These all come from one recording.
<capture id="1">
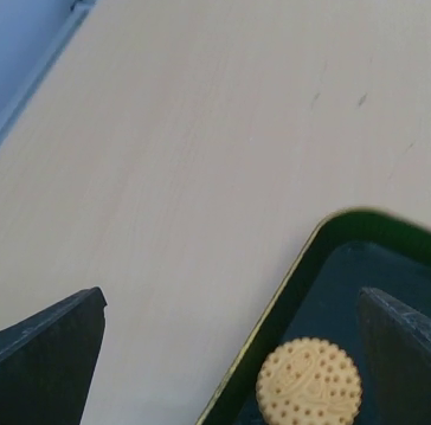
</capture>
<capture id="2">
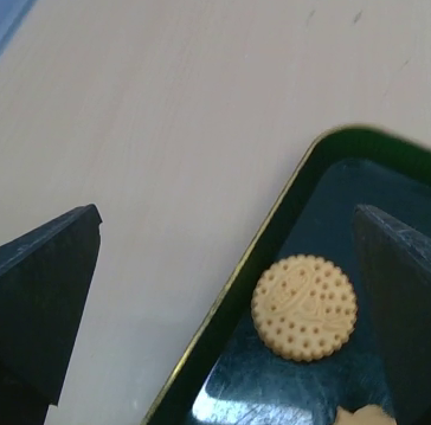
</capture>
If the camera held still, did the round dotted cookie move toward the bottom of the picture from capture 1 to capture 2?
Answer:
no
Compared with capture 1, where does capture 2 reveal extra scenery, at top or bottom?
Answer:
bottom
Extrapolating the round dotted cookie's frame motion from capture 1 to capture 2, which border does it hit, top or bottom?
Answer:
top
